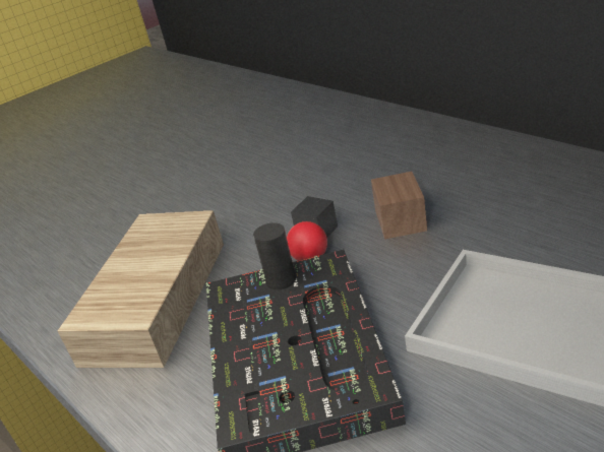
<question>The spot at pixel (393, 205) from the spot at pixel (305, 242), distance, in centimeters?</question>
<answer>9.9 centimeters</answer>
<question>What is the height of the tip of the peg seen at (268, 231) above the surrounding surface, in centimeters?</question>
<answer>5.6 centimeters</answer>
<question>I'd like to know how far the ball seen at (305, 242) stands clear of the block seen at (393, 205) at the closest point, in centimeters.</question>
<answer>6.1 centimeters</answer>
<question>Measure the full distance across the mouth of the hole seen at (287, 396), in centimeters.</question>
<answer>1.3 centimeters</answer>
